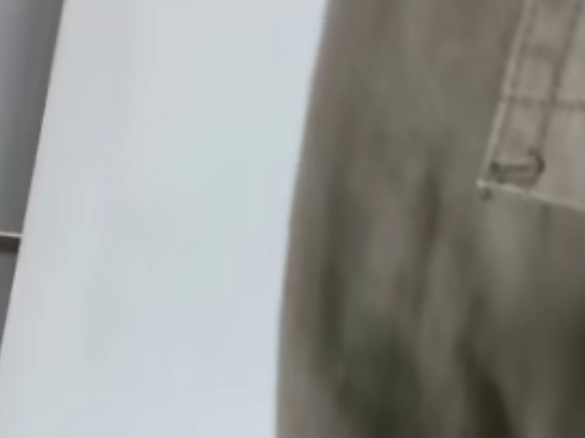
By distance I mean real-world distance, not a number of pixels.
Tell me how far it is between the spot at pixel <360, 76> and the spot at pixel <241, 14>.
6.1 centimetres
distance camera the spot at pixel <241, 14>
25.7 centimetres
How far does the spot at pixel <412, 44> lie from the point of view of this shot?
19.7 centimetres
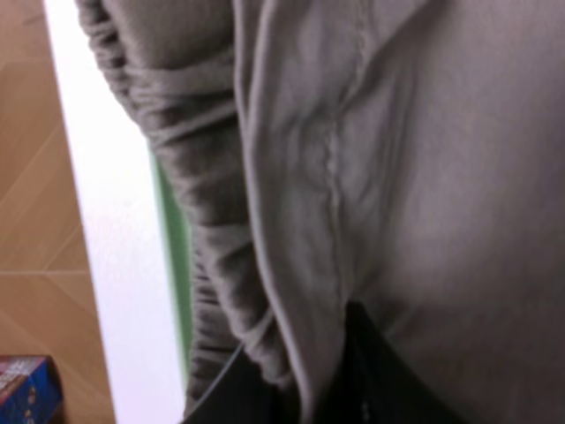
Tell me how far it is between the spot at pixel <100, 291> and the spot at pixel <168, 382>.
5.5 centimetres
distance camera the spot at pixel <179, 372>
25.8 centimetres
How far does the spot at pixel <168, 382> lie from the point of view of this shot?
26.0 centimetres
